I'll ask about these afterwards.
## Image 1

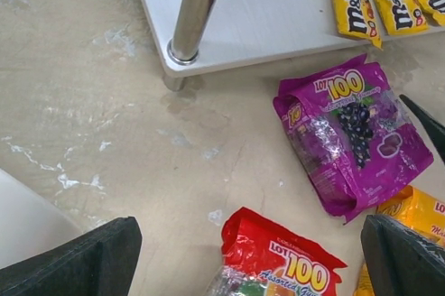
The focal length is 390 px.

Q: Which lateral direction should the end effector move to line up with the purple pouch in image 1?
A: right
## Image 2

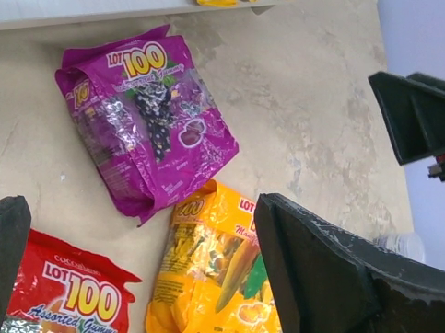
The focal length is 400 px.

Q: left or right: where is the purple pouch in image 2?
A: left
